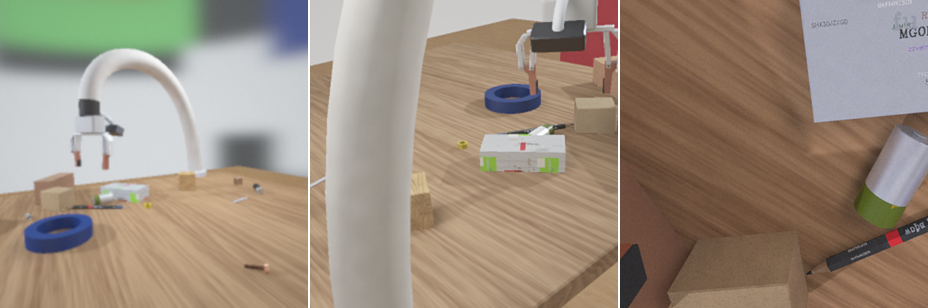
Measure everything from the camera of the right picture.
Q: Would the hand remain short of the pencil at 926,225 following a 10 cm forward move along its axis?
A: Nope.
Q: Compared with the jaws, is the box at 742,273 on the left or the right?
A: Pretty sure it's left.
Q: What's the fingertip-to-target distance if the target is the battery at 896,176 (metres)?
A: That's about 0.079 m.
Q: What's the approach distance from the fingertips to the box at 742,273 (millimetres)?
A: Around 57 mm to go.
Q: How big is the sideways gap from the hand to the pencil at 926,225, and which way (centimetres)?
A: Close to 7.0 cm to the right.
